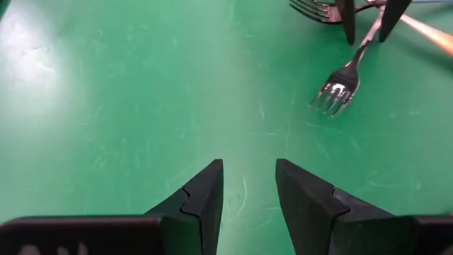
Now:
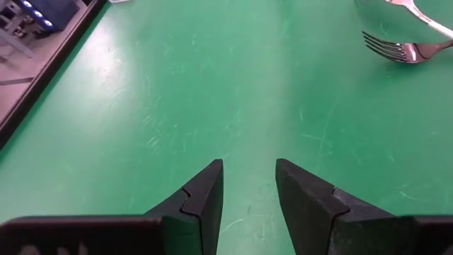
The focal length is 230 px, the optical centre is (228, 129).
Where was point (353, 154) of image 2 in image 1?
[320, 148]
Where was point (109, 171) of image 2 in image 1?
[51, 206]
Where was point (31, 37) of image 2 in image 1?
out of view
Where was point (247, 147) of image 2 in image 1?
[209, 155]
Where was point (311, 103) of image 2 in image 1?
[271, 96]
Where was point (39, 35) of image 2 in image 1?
out of view
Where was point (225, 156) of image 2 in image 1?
[187, 169]
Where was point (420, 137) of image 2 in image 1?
[379, 121]
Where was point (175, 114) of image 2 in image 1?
[122, 126]
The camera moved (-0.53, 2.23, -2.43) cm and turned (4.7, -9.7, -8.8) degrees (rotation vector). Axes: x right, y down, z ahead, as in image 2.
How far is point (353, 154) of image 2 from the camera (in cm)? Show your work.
Same point in image 1: (320, 148)
Lens distortion: small
Corrected for the turn = (320, 148) rotated by (-4.7, 9.7, 8.8) degrees = (364, 188)
Parallax in y = 188 - 154 = 34 px
Pixels from centre = 188 - 129 = 59 px
Depth = (focal length × move down - pixels from centre × move ahead) / parallax = (230 × 2.23 - 59 × (-2.43)) / 34 = (512.9 - (-143.37)) / 34 = 656.27 / 34 = 19.3 cm
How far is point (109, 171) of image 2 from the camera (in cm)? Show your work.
Same point in image 1: (51, 206)
Lens distortion: small
Corrected for the turn = (51, 206) rotated by (-4.7, 9.7, 8.8) degrees = (93, 195)
Parallax in y = 195 - 171 = 24 px
Pixels from centre = 195 - 129 = 66 px
Depth = (focal length × move down - pixels from centre × move ahead) / parallax = (230 × 2.23 - 66 × (-2.43)) / 24 = (512.9 - (-160.38)) / 24 = 673.28 / 24 = 28.1 cm
